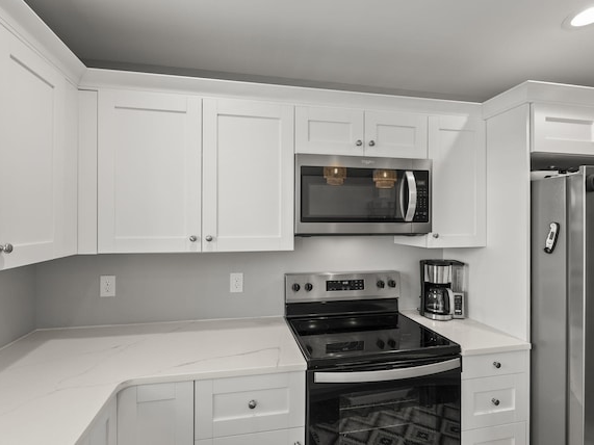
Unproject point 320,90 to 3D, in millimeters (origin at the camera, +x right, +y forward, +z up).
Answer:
(123, 1818, 680)

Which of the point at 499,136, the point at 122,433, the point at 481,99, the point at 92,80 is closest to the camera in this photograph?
the point at 122,433

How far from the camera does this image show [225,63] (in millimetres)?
1963

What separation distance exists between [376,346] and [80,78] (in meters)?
1.86

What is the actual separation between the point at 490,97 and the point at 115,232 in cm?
252

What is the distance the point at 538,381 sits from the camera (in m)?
1.77

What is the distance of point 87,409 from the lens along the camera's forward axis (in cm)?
110

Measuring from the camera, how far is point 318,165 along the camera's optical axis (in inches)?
72.0

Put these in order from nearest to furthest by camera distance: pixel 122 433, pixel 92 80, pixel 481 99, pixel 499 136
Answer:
pixel 122 433
pixel 92 80
pixel 499 136
pixel 481 99

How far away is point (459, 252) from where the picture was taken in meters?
2.29

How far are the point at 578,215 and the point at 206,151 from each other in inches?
68.3

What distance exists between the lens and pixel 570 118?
1.80 m

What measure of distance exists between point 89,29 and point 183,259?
1205mm

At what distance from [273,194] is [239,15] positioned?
31.9 inches

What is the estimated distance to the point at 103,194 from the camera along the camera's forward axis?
1.62m

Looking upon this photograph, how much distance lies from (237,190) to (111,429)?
1103 millimetres

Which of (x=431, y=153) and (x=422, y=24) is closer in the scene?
(x=422, y=24)

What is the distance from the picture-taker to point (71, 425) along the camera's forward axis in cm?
100

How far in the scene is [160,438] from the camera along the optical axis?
1.38 m

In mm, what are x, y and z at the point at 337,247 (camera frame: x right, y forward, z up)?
(257, 2236, -162)

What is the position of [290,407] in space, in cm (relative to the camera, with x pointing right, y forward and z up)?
(-3, 149, -78)

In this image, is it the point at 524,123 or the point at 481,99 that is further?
the point at 481,99
